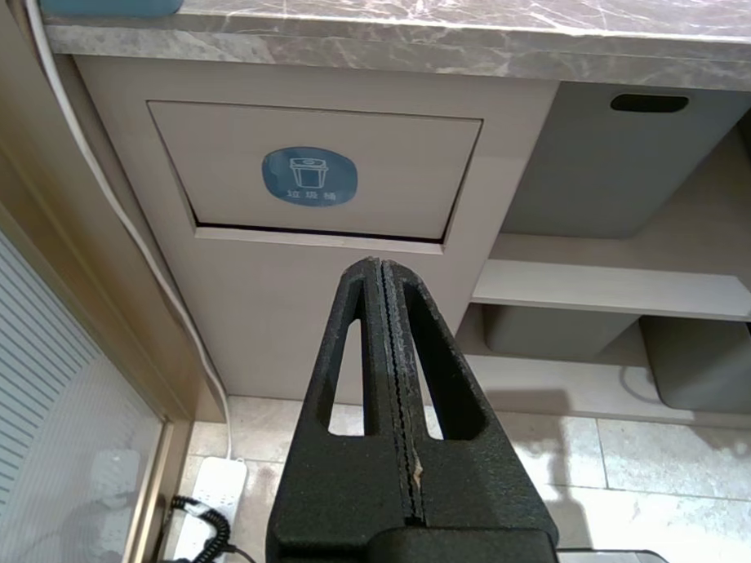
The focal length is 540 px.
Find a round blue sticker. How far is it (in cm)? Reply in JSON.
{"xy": [309, 174], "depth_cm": 56.1}
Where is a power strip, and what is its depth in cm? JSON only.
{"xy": [222, 472], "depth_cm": 104.6}
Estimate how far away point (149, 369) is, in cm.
86.1
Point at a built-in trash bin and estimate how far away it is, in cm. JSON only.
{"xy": [741, 368], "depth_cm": 88.2}
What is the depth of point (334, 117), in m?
0.48
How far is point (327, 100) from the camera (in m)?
0.47
